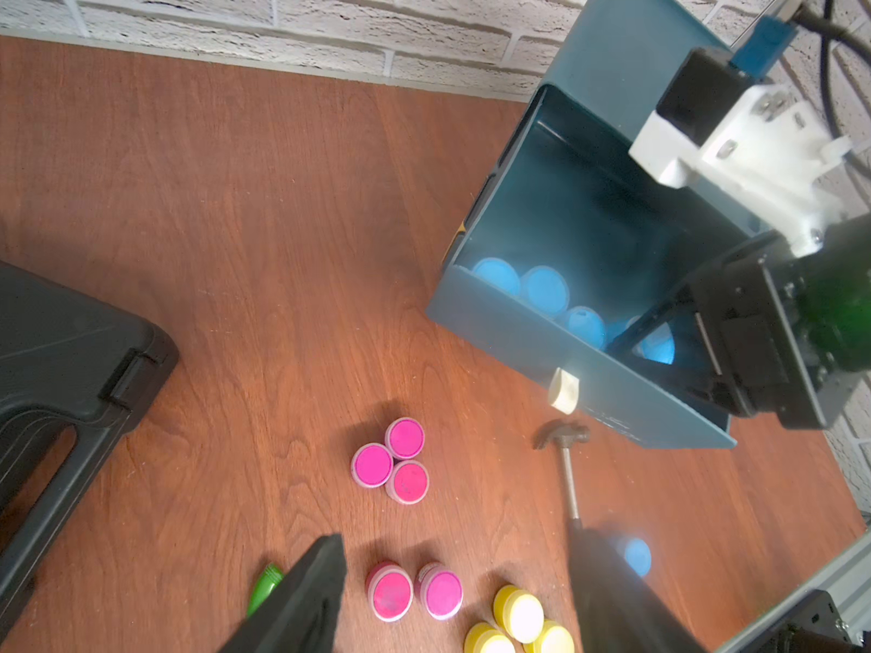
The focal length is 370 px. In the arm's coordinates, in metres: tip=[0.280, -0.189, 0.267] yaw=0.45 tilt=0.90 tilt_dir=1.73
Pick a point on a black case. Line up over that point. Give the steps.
Black case: pixel (53, 361)
Spot straight below the gripper: (361, 508)
Error right in the image: about -0.202 m
Error up in the image: about 0.083 m
Image right, in the arm's axes = (cos(yaw), sin(yaw)) = (cos(0.45), sin(0.45)) = (0.900, 0.435)
Image up, in the arm's axes = (-sin(yaw), cos(yaw)) = (-0.435, 0.900)
Move = error right * image right + error up * image up = -0.202 * (0.900, 0.435) + 0.083 * (-0.435, 0.900) = (-0.218, -0.013) m
New position = tip + move = (0.280, -0.189) + (-0.218, -0.013) = (0.062, -0.202) m
Distance to move = sqrt((-0.218)^2 + (-0.013)^2) = 0.218 m
Lined up before the move (within 0.02 m)? 0.218 >= 0.02, so no
